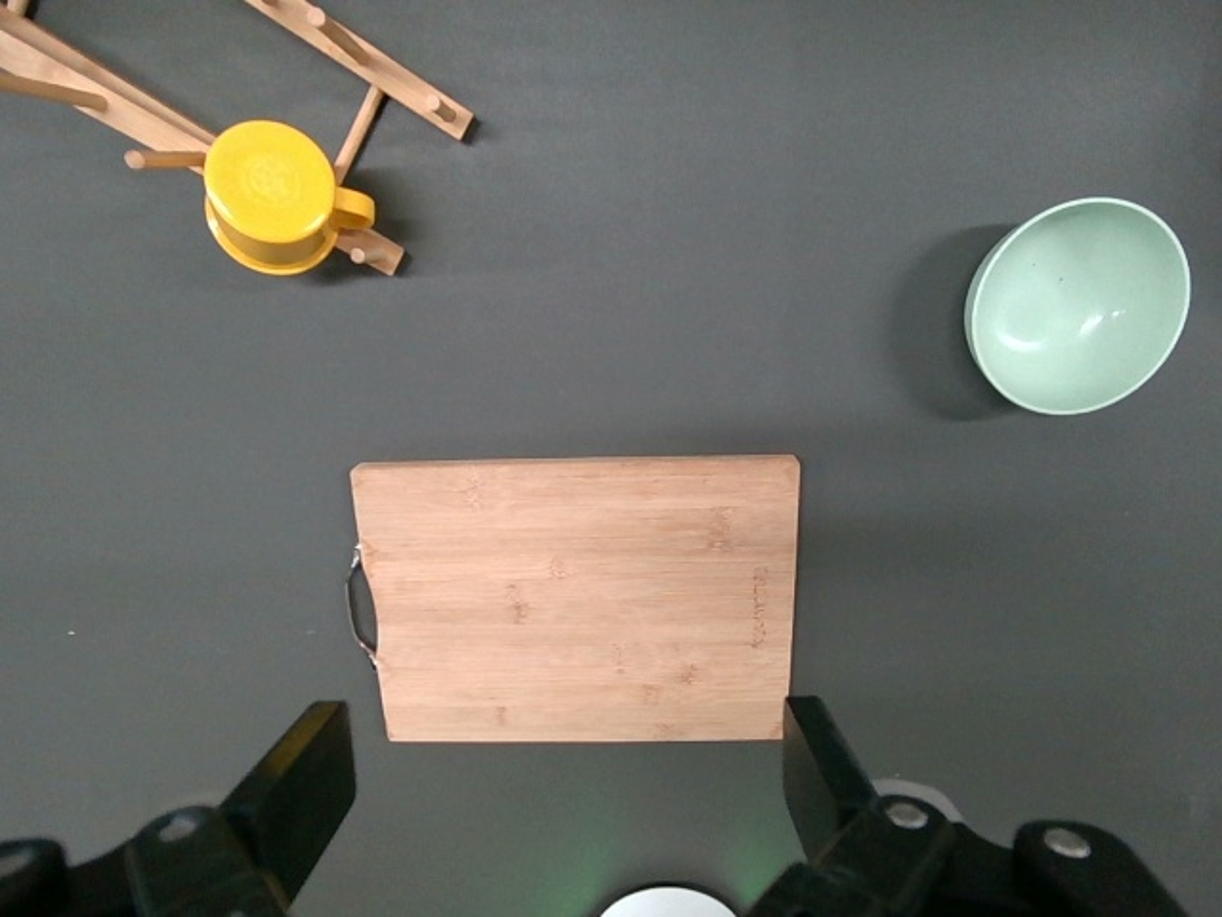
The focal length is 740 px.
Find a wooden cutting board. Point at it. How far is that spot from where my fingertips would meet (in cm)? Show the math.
Where the fingertips would meet: pixel (570, 746), depth ≈ 16.4 cm
Wooden cutting board: pixel (583, 600), depth ≈ 57.4 cm
Forward = object depth − fingertip depth = 57.4 − 16.4 = 41.0 cm
Right of the fingertips ≈ -1.6 cm
Down from the fingertips ≈ 4.2 cm
Total distance = √(forward² + right² + down²) = √(41.0² + (-1.6)² + 4.2²) = 41.2 cm
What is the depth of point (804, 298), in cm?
51.7
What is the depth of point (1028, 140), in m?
0.484
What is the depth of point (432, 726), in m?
0.610
